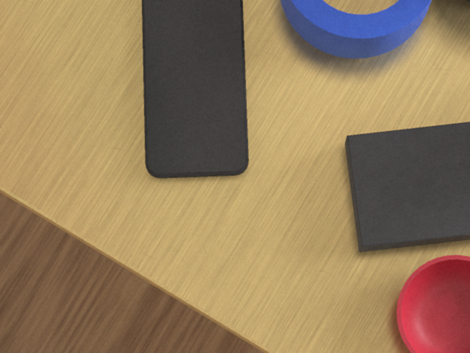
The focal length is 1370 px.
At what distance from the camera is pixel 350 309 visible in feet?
3.066

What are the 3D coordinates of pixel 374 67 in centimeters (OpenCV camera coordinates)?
(9.9, -7.7, 96.8)

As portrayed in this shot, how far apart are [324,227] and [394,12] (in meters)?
0.154

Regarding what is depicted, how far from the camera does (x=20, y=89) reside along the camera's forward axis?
968 millimetres

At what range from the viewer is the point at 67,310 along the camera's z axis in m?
1.584

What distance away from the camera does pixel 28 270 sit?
5.230ft

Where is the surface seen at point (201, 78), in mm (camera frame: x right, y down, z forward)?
(-23, -69, 960)

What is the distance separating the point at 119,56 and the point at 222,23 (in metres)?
0.077

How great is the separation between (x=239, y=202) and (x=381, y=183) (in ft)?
0.329

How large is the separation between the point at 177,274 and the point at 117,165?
0.289ft

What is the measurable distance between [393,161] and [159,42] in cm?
18.5

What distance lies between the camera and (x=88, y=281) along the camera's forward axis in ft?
5.218

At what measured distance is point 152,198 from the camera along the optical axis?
0.952 meters

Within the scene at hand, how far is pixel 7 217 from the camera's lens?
63.26 inches

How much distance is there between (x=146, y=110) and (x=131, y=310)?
661 millimetres

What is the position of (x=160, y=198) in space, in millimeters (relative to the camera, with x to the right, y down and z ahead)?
(-52, 16, 951)

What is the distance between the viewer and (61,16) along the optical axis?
0.979 metres

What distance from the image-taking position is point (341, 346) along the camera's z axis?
36.60 inches
